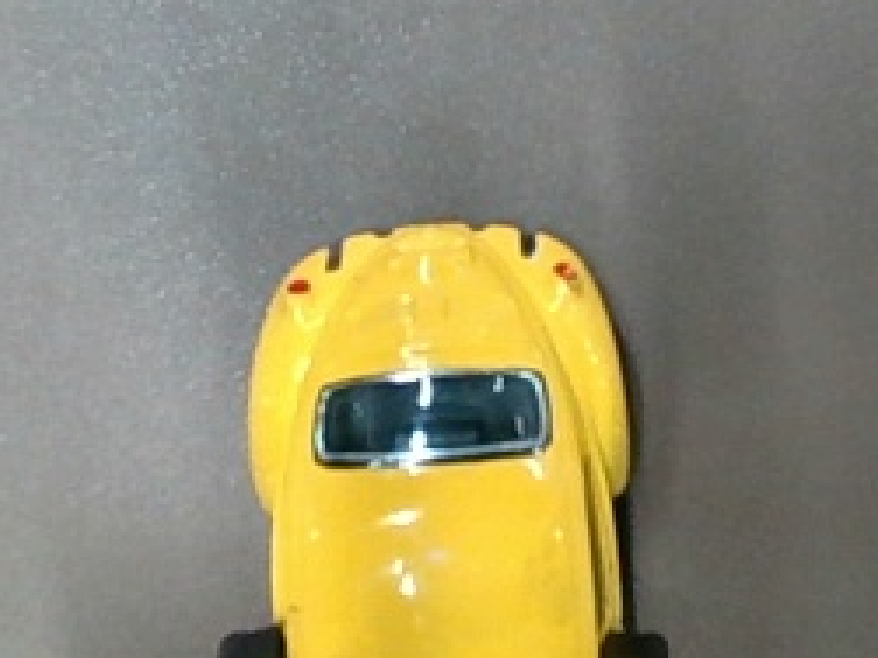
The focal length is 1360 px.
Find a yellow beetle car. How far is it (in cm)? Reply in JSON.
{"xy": [439, 411], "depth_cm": 15.4}
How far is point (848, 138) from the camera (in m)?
0.183
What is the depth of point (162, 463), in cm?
18.3
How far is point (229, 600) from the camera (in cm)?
18.3
